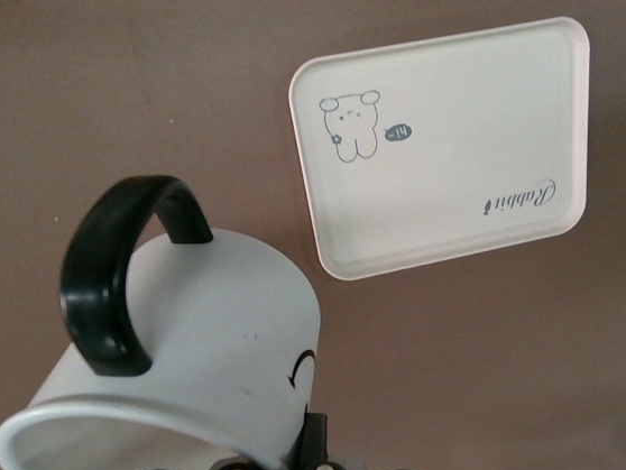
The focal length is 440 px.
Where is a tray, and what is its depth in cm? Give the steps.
Location: (444, 145)
Endpoints: (303, 174), (586, 124)
Size in pixels = sqrt((586 - 303)**2 + (174 - 124)**2) = 287 px
Physical size ~ 30.5 cm
Distance from the camera = focal length * physical size / size in pixels = 440 * 30.5 / 287 = 46.8 cm
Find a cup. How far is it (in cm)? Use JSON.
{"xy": [184, 370], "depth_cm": 11.9}
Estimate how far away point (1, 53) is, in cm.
36.5
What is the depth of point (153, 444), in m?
0.177
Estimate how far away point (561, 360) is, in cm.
55.1
